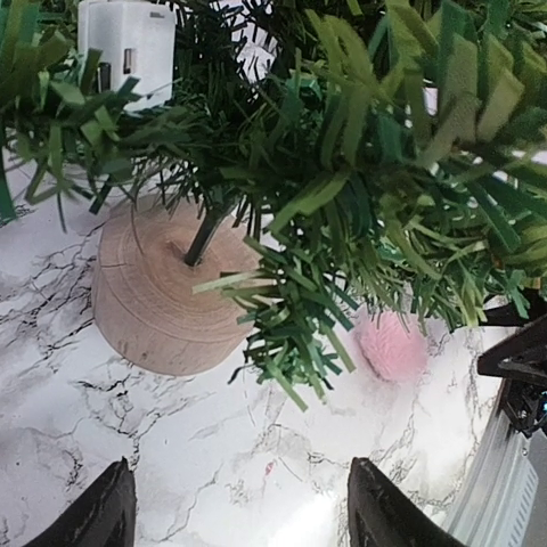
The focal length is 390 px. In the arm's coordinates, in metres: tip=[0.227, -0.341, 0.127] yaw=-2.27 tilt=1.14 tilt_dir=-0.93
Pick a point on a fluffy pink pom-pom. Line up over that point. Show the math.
Fluffy pink pom-pom: at (393, 348)
Going straight down, the gripper lands at: (145, 504)
Offset right in the image ≈ 0.212 m
Offset up in the image ≈ 0.136 m
Image right, in the arm's axes = (cos(yaw), sin(yaw)) = (cos(-2.27), sin(-2.27)) = (-0.644, -0.765)
Image up, in the arm's axes = (-sin(yaw), cos(yaw)) = (0.765, -0.644)
Move = offset right · image right + offset up · image up = 0.212 · (-0.644, -0.765) + 0.136 · (0.765, -0.644) = (-0.032, -0.250) m
Target = tip + move = (0.227, -0.341) + (-0.032, -0.250) = (0.195, -0.591) m
Length of the move = √((-0.032)² + (-0.250)²) = 0.252 m
Lined up before the move (within 0.02 m)? 0.252 ≥ 0.02, so no
